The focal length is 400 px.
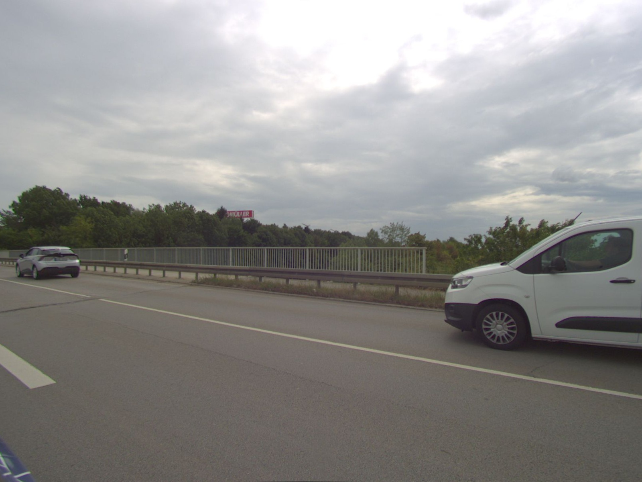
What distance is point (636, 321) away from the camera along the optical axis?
15.8 ft

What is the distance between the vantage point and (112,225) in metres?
62.9

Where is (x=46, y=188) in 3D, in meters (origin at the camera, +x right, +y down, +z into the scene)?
(-49.56, -9.21, 70.58)

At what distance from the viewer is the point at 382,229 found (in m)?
45.4

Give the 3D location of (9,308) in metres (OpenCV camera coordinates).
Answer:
(-7.51, 1.59, 9.40)

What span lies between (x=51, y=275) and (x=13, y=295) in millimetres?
5787

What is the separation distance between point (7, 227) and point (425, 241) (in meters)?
66.9

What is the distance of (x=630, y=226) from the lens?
17.6ft

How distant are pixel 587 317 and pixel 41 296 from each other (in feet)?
44.3

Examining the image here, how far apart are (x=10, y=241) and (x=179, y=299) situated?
67058mm

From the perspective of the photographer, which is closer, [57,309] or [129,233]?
[57,309]

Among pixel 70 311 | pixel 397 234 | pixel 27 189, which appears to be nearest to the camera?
pixel 70 311

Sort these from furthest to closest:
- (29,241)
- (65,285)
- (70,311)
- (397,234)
(29,241) → (397,234) → (65,285) → (70,311)

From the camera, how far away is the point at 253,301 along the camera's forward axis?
10.6 meters

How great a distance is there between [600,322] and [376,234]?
39.7 metres

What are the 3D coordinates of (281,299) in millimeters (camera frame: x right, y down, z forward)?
(-1074, 1539, 10856)

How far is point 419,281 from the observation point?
971cm

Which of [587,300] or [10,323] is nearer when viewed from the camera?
[587,300]

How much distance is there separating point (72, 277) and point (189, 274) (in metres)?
5.36

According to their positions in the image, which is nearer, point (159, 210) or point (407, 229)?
point (407, 229)

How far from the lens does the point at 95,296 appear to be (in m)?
11.5

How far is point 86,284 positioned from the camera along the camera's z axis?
15.2 m

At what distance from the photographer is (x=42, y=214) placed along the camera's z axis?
6737cm
